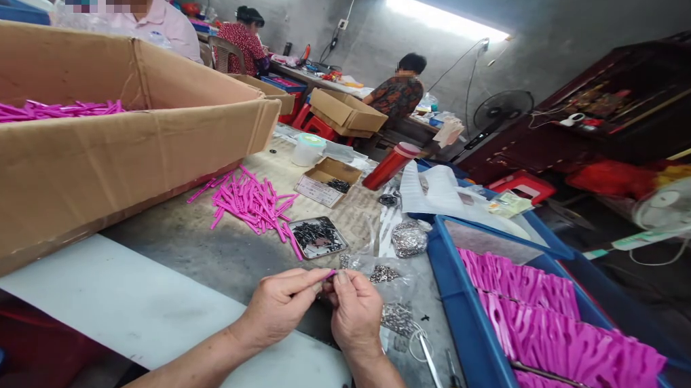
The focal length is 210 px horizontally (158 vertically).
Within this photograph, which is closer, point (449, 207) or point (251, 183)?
point (251, 183)

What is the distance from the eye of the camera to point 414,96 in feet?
5.566

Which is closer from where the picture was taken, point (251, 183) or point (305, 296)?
point (305, 296)

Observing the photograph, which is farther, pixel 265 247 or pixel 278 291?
pixel 265 247

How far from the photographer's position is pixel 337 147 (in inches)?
28.77

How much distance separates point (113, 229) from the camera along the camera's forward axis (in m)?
0.255

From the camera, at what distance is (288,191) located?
501 millimetres

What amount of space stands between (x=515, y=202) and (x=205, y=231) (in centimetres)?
92.4

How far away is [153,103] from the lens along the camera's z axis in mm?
416

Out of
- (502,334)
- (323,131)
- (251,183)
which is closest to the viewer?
(502,334)

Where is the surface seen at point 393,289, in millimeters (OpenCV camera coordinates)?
(73, 204, 369)

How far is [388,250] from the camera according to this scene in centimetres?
48.1

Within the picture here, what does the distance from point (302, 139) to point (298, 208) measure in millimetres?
238

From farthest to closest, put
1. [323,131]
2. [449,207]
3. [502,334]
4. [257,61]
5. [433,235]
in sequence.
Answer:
1. [257,61]
2. [323,131]
3. [449,207]
4. [433,235]
5. [502,334]

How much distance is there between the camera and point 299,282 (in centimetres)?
23.3

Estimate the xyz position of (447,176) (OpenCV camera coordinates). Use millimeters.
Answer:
(311, -73, 726)

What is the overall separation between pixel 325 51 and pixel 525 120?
2240 mm

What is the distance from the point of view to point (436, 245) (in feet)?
1.685

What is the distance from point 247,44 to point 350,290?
7.776 feet

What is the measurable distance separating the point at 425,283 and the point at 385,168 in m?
0.365

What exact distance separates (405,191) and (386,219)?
0.133 meters

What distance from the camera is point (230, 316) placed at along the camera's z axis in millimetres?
240

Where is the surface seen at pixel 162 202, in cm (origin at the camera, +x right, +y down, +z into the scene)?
(-31.0, 2.0, 31.2)
